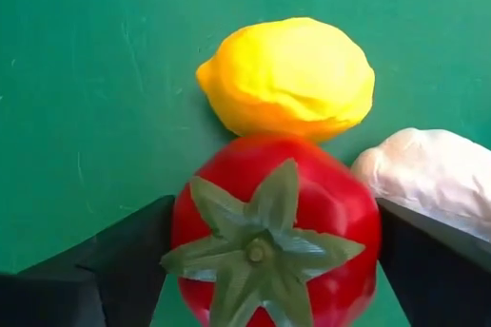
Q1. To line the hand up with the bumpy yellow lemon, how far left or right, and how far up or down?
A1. To face the bumpy yellow lemon head-on, the hand should translate 0.4 centimeters to the right and 4.5 centimeters up.

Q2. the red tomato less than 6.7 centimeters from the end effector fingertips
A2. Yes

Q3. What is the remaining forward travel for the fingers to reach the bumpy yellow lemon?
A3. Counting only the direction the gripper points, the bumpy yellow lemon is ahead of the jaw tips by 1.3 centimeters.

